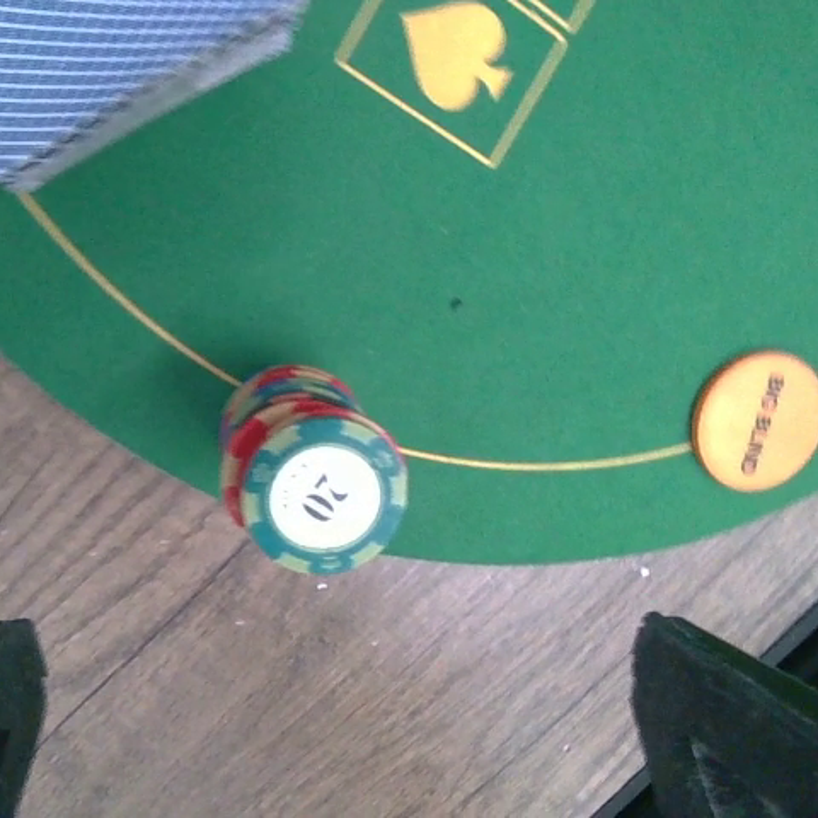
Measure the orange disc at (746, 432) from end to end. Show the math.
Actual size ~ 5.0 cm
Endpoints: (708, 471), (810, 369)
Size in pixels = sqrt((810 - 708)**2 + (471 - 369)**2) = 144 px
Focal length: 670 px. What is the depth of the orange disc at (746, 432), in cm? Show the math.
Depth = focal length * actual size / size in pixels = 670 * 5.0 / 144 = 23.3 cm
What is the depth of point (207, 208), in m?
0.20
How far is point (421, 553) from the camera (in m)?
0.23
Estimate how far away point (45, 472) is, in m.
0.21
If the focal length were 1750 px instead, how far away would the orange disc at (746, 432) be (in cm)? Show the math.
Depth = focal length * actual size / size in pixels = 1750 * 5.0 / 144 = 60.8 cm
